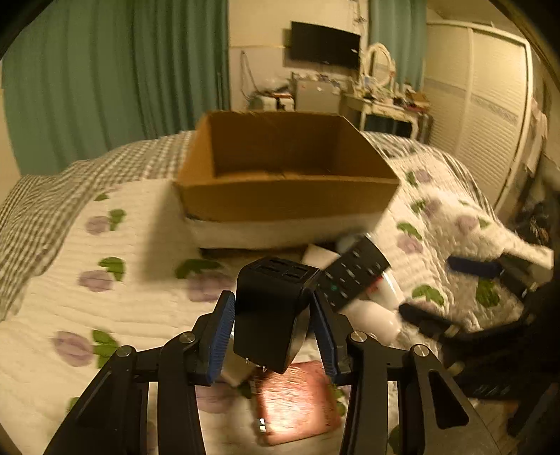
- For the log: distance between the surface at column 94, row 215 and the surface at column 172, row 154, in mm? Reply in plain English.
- A string stretched from the surface at column 94, row 215 to the surface at column 172, row 154 would measure 203 millimeters.
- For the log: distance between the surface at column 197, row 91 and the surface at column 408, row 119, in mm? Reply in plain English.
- A string stretched from the surface at column 197, row 91 to the surface at column 408, row 119 would measure 2056 millimeters.
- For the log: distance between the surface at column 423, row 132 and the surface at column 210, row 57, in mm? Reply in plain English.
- A string stretched from the surface at column 423, row 132 to the surface at column 210, row 57 would measure 2245 millimeters.
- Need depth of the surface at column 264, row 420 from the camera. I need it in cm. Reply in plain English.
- Measured from the camera, the surface at column 264, row 420 is 11.4 centimeters away.
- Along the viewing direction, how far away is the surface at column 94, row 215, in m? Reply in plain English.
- Seen from the camera, the surface at column 94, row 215 lies at a depth of 0.242 meters.
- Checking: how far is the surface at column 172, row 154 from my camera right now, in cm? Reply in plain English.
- From the lens, the surface at column 172, row 154 is about 38.7 centimeters away.
